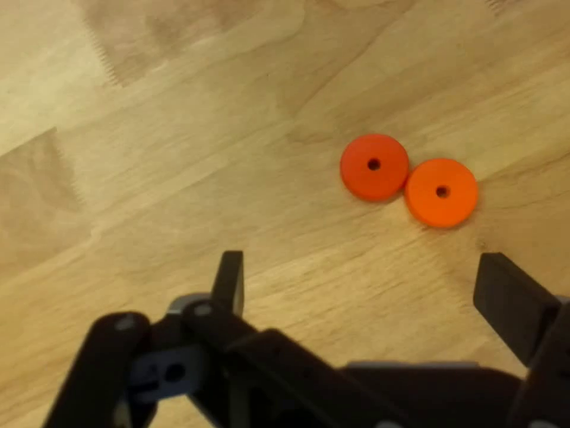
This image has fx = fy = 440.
Prompt: Tell me which of the point at [30, 30] and the point at [548, 100] sits nearer to the lens. Tell me briefly.
Response: the point at [548, 100]

Prompt: Tell me the distance between the table located at [192, 208] and the point at [548, 100]. Tell me briefly.
Response: Somewhere around 20.7 centimetres.

Prompt: What's the range from the camera to the pale wooden tabletop located at [162, 201]? Tell me briefly.
Response: Around 25.7 centimetres.

Prompt: How far does the pale wooden tabletop located at [162, 201] sit from the point at [215, 123]? Answer in a sentence.
Response: My estimate is 5.6 centimetres.

Prompt: Guess how far the table located at [192, 208] is from the lens. Answer in a sentence.
Response: The camera is 25.4 centimetres from the table located at [192, 208].

Prompt: What's the distance between the point at [30, 30] and the point at [439, 177]? Tell me briefly.
Response: About 27.3 centimetres.

Prompt: Calculate the distance from the point at [569, 151] to the point at [297, 279]. Tell me briefly.
Response: Close to 16.1 centimetres.

Prompt: what is distance of the point at [215, 123] to the camera
Answer in a sentence.
Response: The camera is 26.0 centimetres from the point at [215, 123].

